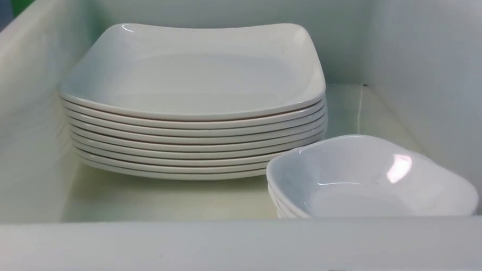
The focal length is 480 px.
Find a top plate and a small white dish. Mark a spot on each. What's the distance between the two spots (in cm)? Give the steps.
Top plate: at (156, 72), depth ≈ 49.0 cm
Small white dish: at (352, 176), depth ≈ 36.9 cm
Difference in the image plane ≈ 18.8 cm
Depth difference = 49.0 - 36.9 = 12.1 cm
Total distance = √(difference in the image plane² + depth difference²) = √(18.8² + 12.1²) = 22.4 cm
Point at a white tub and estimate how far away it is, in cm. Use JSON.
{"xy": [64, 262], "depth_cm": 14.0}
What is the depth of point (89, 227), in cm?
15.4
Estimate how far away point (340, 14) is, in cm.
55.8
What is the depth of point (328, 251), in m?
0.139
